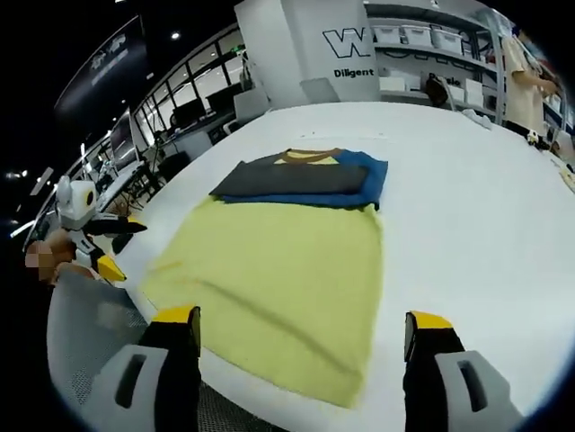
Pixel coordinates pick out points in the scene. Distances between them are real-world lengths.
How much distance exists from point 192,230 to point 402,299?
1.116 ft

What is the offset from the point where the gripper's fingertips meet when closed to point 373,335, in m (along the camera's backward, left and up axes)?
(-0.010, -0.055, -0.042)

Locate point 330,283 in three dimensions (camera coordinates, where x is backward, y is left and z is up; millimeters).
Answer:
(-187, -33, -59)

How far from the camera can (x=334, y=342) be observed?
5.55 inches

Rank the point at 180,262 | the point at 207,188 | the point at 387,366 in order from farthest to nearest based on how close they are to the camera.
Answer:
the point at 207,188, the point at 180,262, the point at 387,366

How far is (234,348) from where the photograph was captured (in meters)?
0.15

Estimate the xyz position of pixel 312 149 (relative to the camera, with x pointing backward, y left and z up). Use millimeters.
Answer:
(-441, -36, 186)

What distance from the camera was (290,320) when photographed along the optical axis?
0.545 ft

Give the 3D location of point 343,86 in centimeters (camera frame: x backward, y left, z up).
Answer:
(-201.5, -62.1, 187.3)

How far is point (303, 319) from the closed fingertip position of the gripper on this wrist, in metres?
0.05

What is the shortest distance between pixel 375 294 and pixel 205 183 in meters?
0.48

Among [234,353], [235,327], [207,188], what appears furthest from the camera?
[207,188]

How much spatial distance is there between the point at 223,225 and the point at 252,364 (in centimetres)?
22.1

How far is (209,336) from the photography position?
0.17 m

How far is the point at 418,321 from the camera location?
77 mm

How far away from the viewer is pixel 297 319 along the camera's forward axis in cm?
16.5

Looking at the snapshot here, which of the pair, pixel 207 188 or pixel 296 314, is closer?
pixel 296 314

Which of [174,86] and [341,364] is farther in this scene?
[174,86]

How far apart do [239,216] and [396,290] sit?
25.6 centimetres

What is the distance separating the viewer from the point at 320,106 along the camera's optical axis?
0.87 meters

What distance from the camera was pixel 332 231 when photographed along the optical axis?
0.24 meters

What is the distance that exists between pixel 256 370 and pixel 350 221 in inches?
8.09

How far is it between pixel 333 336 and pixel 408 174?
0.29 m

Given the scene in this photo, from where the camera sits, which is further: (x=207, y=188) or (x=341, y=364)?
(x=207, y=188)

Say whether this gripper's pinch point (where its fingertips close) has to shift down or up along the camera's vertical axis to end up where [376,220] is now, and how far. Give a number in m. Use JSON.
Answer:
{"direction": "up", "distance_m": 0.062}

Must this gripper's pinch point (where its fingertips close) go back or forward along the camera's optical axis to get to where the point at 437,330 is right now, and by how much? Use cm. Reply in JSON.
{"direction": "back", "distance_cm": 6.3}

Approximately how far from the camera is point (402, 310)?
5.73 inches
